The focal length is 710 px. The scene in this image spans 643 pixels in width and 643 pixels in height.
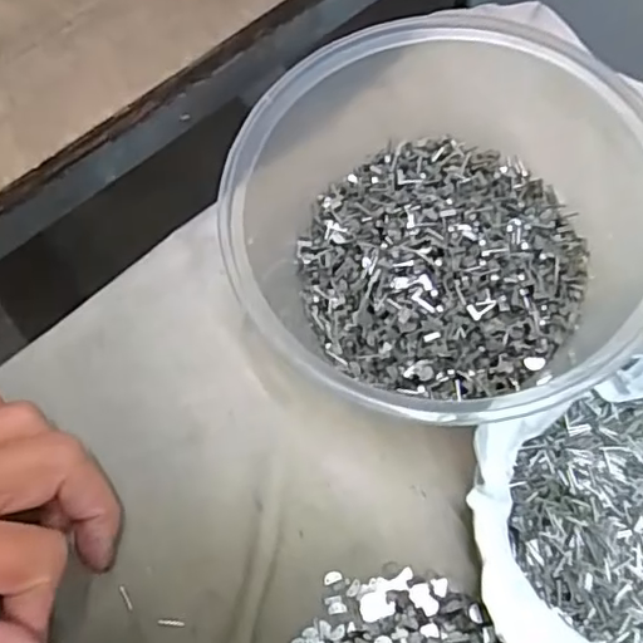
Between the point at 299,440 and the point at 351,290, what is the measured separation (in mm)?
60

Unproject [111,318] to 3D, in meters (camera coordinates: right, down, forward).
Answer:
(-0.088, -0.001, 0.300)

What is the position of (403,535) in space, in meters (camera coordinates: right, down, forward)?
(0.030, 0.077, 0.256)

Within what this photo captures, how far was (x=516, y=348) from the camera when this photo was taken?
0.25 m

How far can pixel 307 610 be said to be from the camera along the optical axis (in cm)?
24.9

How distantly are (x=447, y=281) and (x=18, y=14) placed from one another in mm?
225

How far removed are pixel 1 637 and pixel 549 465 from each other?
0.19 m

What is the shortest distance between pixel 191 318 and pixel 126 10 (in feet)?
0.46

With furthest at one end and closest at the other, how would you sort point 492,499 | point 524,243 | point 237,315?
point 237,315 → point 524,243 → point 492,499

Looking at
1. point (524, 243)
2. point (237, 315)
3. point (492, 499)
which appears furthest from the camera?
point (237, 315)

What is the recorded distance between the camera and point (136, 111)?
0.997 ft

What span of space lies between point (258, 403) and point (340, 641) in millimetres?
90

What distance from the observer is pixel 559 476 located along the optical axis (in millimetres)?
256

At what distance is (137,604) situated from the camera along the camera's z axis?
0.835 feet

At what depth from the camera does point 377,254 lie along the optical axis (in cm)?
26.4

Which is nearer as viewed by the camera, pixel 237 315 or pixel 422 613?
pixel 422 613

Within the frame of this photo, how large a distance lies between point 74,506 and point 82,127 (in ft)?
0.50

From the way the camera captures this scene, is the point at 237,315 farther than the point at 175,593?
Yes

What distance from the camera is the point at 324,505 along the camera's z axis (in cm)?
26.2

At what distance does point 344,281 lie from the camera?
0.27 meters

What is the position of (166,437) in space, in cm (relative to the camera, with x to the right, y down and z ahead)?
(-5.9, 4.5, 27.3)

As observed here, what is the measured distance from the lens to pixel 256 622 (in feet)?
0.81

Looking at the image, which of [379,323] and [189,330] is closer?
[379,323]
